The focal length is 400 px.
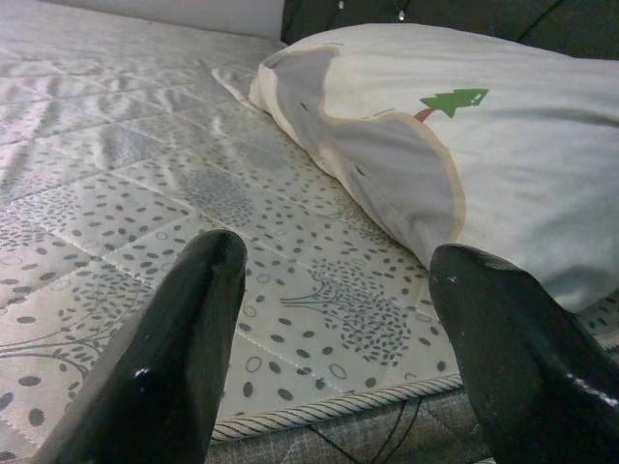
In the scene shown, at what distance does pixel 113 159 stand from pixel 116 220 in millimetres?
118

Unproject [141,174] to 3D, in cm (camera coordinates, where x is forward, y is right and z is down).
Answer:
(38.8, -17.1, -5.6)

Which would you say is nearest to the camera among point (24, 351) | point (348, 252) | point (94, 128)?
point (24, 351)

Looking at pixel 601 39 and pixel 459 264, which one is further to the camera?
pixel 601 39

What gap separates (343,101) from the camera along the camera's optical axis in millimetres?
405

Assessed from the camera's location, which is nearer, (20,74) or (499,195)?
(499,195)

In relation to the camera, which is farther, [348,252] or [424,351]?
[348,252]

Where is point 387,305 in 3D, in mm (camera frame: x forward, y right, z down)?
(303, 55, 57)

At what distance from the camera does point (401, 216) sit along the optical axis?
0.320 meters

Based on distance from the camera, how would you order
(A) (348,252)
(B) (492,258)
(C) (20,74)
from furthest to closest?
(C) (20,74)
(A) (348,252)
(B) (492,258)

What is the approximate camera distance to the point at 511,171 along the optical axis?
0.888 ft

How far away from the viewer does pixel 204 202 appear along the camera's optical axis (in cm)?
37.0

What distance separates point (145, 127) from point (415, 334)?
1.356 ft

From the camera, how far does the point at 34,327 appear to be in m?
0.214

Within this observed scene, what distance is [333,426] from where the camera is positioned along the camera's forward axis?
0.693ft

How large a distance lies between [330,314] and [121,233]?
0.171 m

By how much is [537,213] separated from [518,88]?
120mm

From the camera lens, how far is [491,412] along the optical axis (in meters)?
0.075

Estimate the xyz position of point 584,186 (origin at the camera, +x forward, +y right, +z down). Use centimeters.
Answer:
(26.3, 18.0, -3.0)

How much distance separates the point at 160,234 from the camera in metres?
0.312

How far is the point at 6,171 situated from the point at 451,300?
0.396m

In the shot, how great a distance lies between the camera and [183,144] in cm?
47.6

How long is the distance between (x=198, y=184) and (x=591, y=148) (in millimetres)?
333
